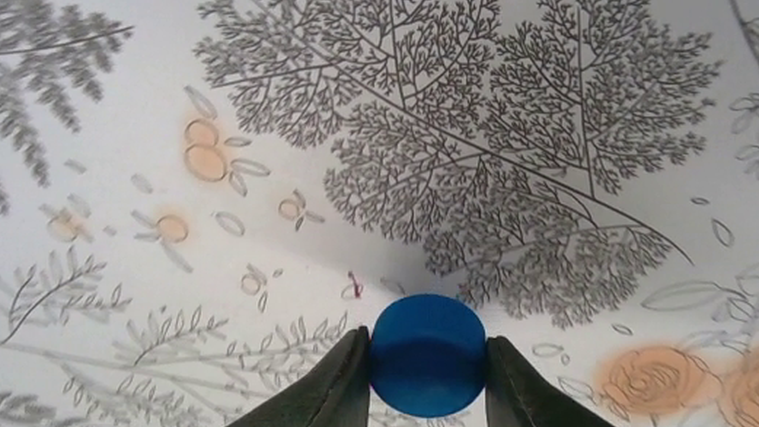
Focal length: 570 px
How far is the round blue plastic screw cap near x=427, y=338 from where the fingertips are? 0.014m
